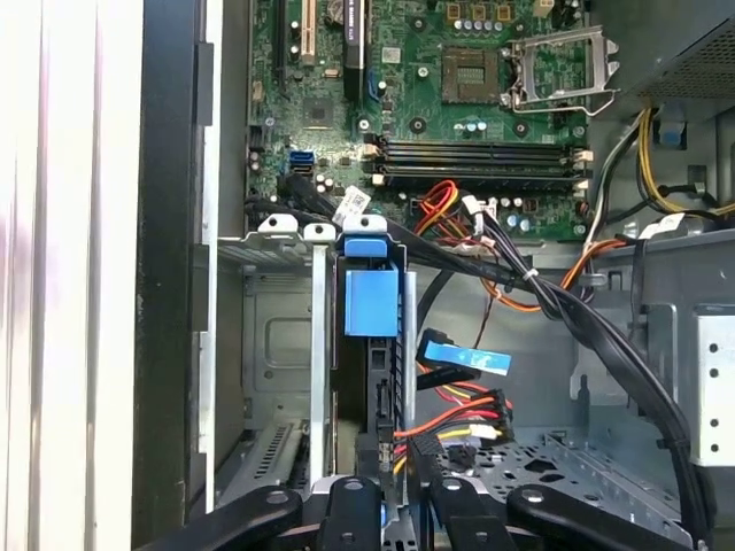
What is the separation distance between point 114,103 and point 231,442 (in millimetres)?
262

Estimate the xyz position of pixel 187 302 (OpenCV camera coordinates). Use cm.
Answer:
(-6.3, 0.8, 16.2)

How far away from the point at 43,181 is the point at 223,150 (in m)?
0.181

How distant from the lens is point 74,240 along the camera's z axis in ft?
1.092

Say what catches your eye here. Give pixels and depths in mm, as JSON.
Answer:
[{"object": "bright blue carrier", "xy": [370, 301], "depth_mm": 181}]

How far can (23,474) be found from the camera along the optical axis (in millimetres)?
326

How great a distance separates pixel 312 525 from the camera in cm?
9.9

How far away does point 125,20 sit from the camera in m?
0.340

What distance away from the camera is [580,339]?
25.5 cm

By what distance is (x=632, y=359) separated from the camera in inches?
8.89

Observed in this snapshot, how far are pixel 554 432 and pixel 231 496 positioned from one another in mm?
245

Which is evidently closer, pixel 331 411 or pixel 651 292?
pixel 331 411

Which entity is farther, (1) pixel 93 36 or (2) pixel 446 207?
(1) pixel 93 36

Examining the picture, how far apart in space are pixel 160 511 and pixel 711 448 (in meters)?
0.213

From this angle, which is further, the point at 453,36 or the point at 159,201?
the point at 453,36

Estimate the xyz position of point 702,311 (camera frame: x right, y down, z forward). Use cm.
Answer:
(16.6, 1.5, 22.2)

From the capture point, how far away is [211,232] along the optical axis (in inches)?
6.65

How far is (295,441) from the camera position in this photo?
0.920 ft
